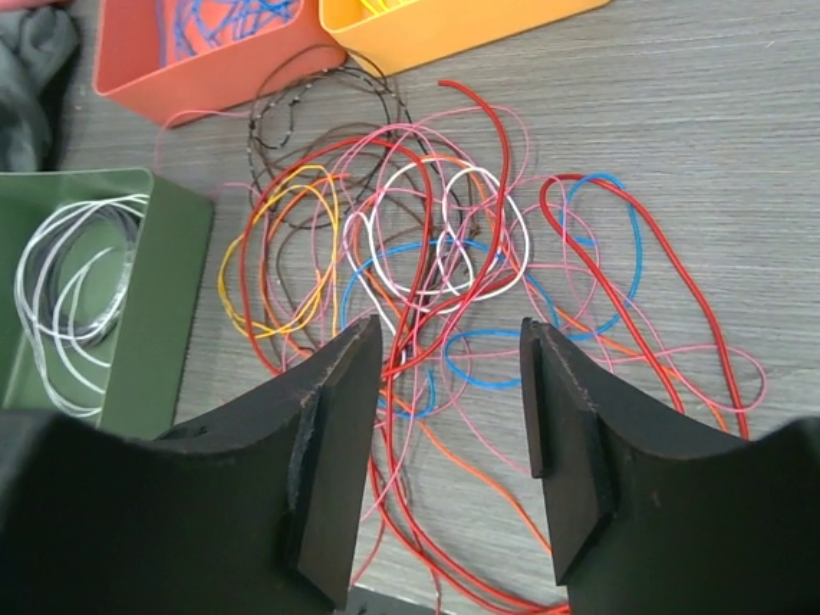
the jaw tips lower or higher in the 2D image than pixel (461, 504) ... higher
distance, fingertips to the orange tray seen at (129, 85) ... 14.5 inches
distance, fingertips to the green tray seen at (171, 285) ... 12.0 inches
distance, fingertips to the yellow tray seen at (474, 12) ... 10.1 inches
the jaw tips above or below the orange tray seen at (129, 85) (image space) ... below
